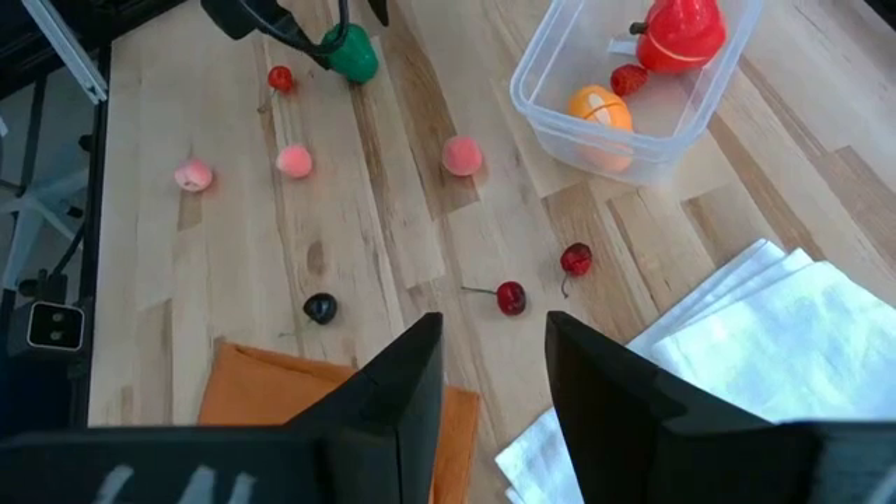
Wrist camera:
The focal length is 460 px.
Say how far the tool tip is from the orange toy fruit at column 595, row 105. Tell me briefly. Roughly 10.5 inches.
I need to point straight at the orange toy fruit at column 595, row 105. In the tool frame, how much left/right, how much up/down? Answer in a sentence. The gripper should go 3.5 inches right and 1.6 inches up.
